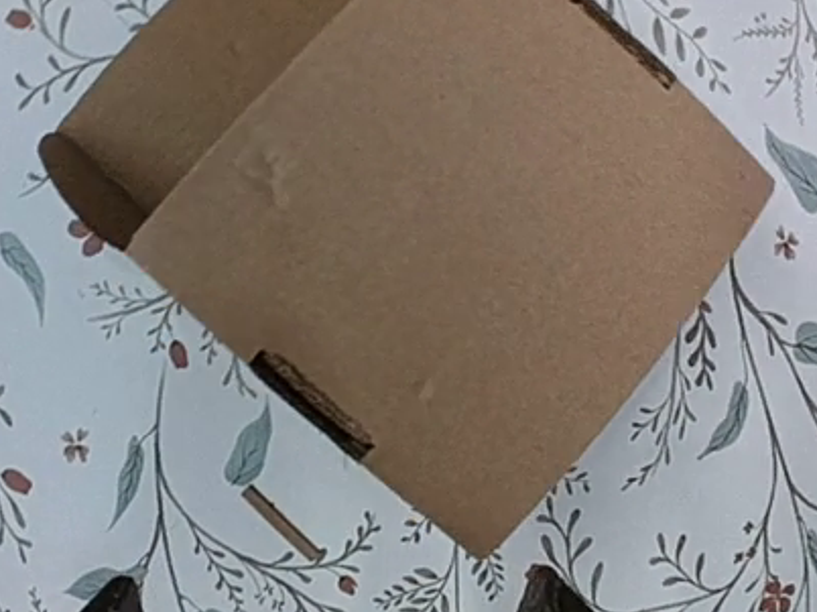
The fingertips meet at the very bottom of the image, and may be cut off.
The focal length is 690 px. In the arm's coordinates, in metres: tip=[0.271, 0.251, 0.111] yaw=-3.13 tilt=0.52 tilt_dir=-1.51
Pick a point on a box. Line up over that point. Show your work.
Box: at (437, 200)
Spot straight below the gripper: (338, 462)
Gap right in the image: about 0.021 m
Gap up in the image: about 0.065 m
Image right, in the arm's axes = (cos(yaw), sin(yaw)) = (cos(-3.13), sin(-3.13)) = (-1.000, -0.012)
Image up, in the arm's axes = (-sin(yaw), cos(yaw)) = (0.012, -1.000)
Move = gap right * image right + gap up * image up = 0.021 * (-1.000, -0.012) + 0.065 * (0.012, -1.000) = (-0.020, -0.065) m
Goal = tip + move = (0.271, 0.251) + (-0.020, -0.065) = (0.251, 0.186) m
Distance to move = sqrt((-0.020)^2 + (-0.065)^2) = 0.068 m
Lined up before the move (within 0.02 m)? 0.068 >= 0.02, so no
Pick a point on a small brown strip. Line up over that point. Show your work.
Small brown strip: at (263, 505)
Spot straight below the gripper: (338, 462)
Gap right in the image: about -0.022 m
Gap up in the image: about -0.014 m
Image right, in the arm's axes = (cos(yaw), sin(yaw)) = (cos(-3.13), sin(-3.13)) = (-1.000, -0.012)
Image up, in the arm's axes = (-sin(yaw), cos(yaw)) = (0.012, -1.000)
Move = gap right * image right + gap up * image up = -0.022 * (-1.000, -0.012) + (-0.014) * (0.012, -1.000) = (0.022, 0.014) m
Goal = tip + move = (0.271, 0.251) + (0.022, 0.014) = (0.293, 0.265) m
Distance to move = sqrt(0.022^2 + 0.014^2) = 0.026 m
Lined up before the move (within 0.02 m)? 0.026 >= 0.02, so no
